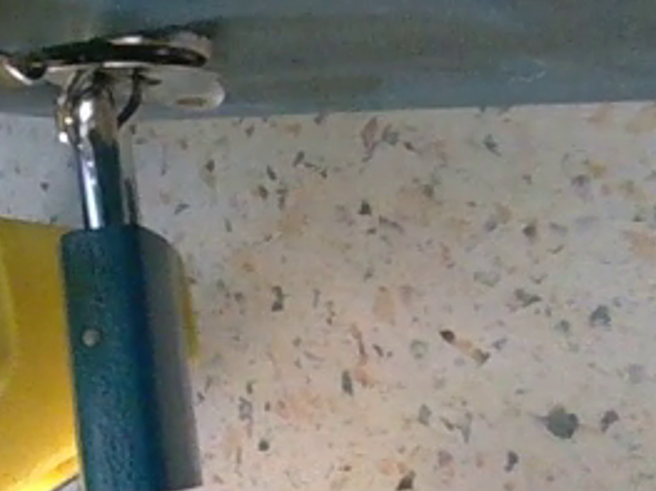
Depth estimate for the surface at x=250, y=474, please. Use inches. 5.7
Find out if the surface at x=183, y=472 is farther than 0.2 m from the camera No
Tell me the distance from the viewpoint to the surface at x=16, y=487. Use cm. 11.6
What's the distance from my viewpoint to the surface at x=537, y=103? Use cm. 11.0
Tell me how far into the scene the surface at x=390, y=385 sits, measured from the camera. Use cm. 12.6
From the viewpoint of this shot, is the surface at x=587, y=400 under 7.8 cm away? No
